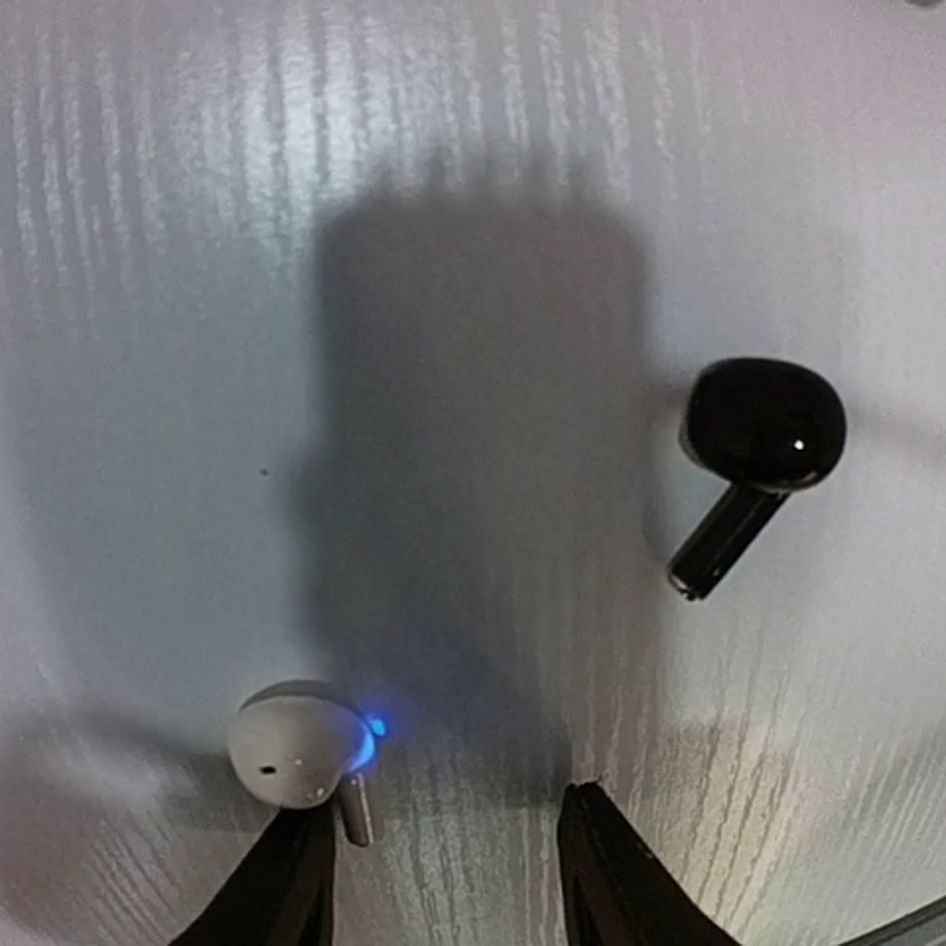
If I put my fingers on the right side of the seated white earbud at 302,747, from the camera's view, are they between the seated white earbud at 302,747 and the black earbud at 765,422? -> yes
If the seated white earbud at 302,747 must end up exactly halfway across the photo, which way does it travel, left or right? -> right
